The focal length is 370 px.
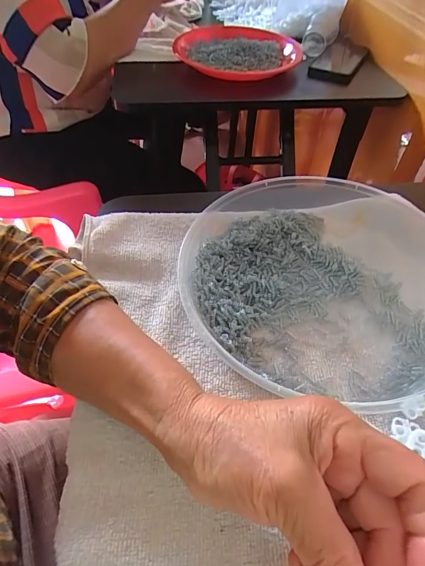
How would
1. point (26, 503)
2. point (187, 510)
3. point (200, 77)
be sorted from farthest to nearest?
point (200, 77) → point (26, 503) → point (187, 510)

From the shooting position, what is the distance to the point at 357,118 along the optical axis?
0.69 meters

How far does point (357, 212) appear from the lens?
1.266 feet

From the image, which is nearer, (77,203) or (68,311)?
(68,311)

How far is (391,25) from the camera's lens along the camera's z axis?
0.86 meters

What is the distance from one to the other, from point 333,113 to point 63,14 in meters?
1.65

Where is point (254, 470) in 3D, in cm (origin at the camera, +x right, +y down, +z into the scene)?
(1.8, 7.9, 15.8)

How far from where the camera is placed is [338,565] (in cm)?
14.5

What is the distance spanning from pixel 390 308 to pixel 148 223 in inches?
9.36

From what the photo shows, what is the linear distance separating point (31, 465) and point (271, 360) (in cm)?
29.5

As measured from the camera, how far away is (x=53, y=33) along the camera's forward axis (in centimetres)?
63.3

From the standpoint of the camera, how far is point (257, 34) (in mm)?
822

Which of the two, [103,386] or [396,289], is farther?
[396,289]

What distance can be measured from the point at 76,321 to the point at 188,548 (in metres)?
0.15

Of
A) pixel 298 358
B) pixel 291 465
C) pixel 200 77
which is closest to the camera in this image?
pixel 291 465

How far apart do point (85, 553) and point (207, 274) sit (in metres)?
0.20

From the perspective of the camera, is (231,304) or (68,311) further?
(231,304)

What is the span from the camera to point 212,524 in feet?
0.71

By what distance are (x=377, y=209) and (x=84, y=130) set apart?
2.316 feet

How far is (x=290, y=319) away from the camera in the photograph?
0.31 metres

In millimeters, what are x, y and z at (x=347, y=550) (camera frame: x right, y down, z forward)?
(54, 106, 149)

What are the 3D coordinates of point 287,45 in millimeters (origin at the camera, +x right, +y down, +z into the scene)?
(145, -462, 727)

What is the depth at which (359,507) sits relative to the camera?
171 millimetres
